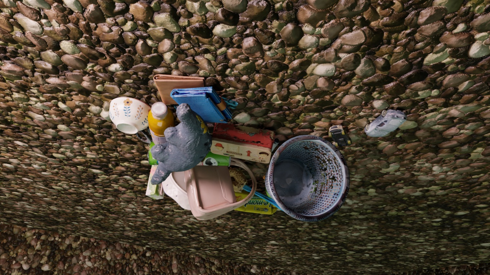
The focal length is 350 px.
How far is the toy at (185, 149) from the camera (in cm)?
89.4
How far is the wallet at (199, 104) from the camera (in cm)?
82.6
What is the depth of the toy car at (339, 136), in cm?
92.3
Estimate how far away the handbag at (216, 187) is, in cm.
110.6
